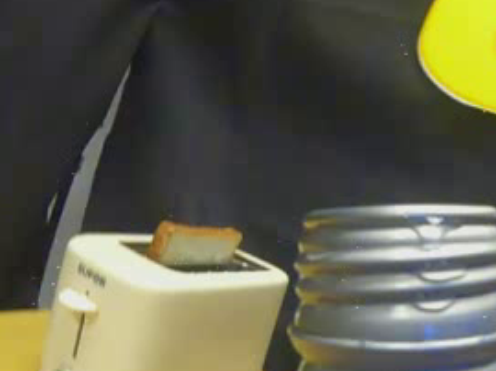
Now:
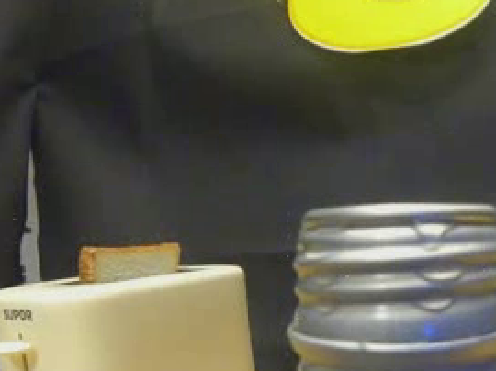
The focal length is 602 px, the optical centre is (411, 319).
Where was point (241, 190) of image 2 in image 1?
[312, 183]
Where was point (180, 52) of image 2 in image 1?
[311, 31]
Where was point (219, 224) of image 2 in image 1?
[282, 210]
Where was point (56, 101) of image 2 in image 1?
[172, 24]
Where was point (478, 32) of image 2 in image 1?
out of view
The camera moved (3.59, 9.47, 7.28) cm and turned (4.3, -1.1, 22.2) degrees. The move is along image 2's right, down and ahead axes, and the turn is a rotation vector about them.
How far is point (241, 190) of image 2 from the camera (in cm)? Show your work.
Match in image 1: (312, 183)
Lens distortion: too large to triangulate
Estimated depth ≈ 68.0 cm
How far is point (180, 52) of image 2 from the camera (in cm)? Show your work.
Match in image 1: (311, 31)
Lens distortion: too large to triangulate
Estimated depth ≈ 69.7 cm
